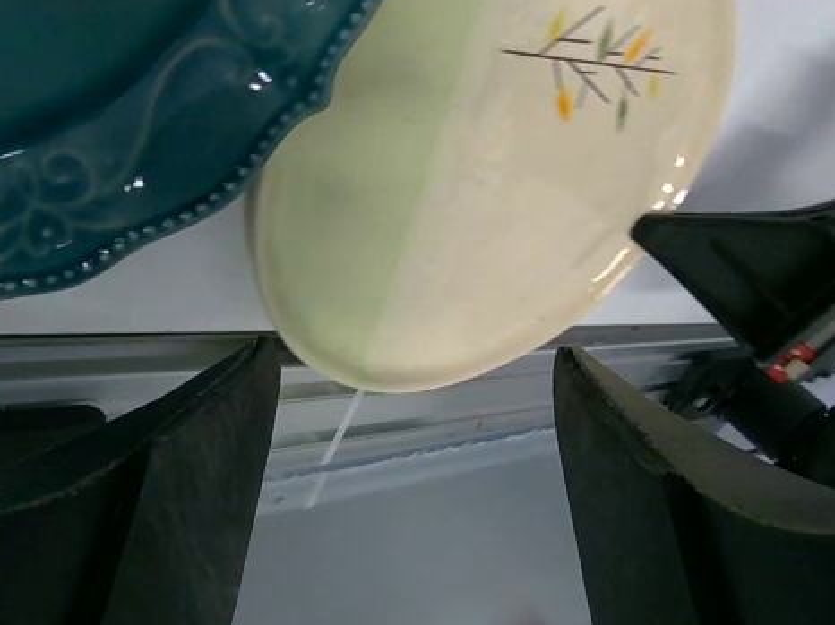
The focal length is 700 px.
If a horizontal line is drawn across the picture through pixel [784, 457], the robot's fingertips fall above it.
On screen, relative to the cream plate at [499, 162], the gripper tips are lower.
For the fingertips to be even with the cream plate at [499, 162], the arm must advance 0.119m.
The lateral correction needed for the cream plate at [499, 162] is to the right.
